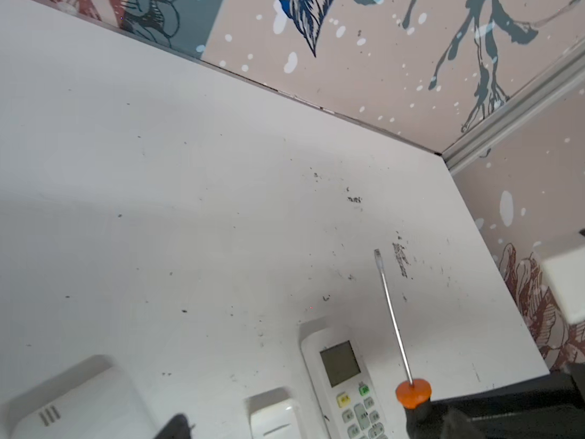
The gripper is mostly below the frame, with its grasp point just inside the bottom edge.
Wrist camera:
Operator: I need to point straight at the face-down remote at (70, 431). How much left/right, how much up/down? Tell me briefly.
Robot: 0.117 m left and 0.075 m down, roughly.
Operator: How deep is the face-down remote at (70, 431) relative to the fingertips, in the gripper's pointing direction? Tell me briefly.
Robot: Something like 0.053 m.
